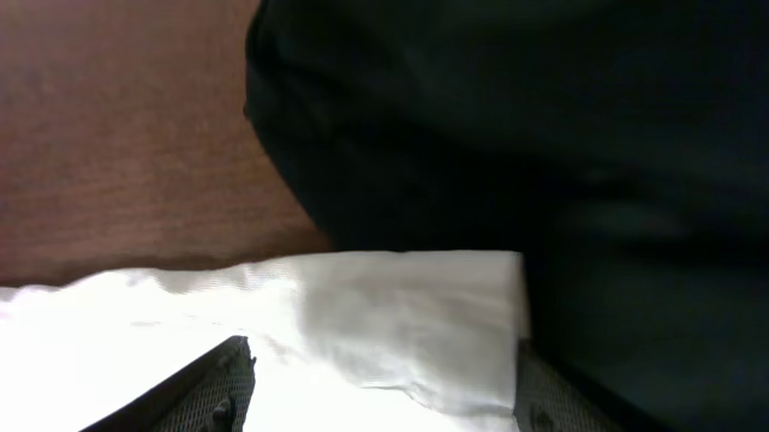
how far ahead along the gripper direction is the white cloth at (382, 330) The white cloth lies ahead of the gripper tips, along the gripper axis, by 1.3 cm.
